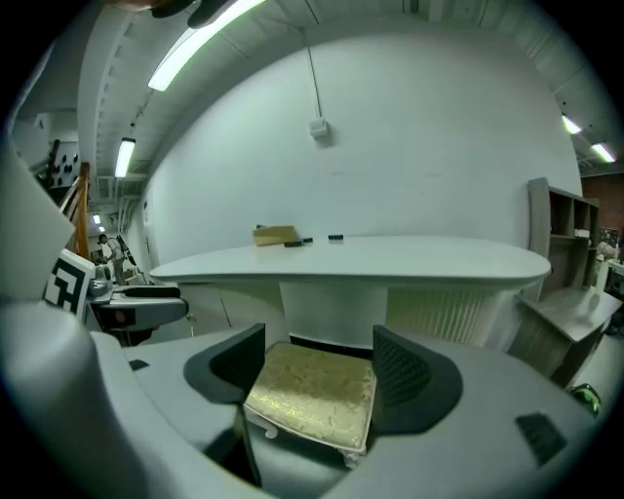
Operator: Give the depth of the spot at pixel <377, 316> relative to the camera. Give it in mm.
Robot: Looking through the camera, the spot at pixel <377, 316> is about 707mm away.
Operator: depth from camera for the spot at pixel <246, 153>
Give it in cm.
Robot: From where the picture was taken, the spot at pixel <246, 153> is about 82.8cm away.
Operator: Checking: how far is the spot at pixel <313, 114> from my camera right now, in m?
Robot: The spot at pixel <313, 114> lies at roughly 0.640m from the camera.
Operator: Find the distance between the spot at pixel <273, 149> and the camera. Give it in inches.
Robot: In camera coordinates, the spot at pixel <273, 149> has a depth of 29.8in.
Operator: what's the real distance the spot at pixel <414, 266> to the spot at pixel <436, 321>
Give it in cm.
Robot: In the real scene, the spot at pixel <414, 266> and the spot at pixel <436, 321> are separated by 14.1cm, point to point.
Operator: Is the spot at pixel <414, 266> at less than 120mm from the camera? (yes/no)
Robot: no
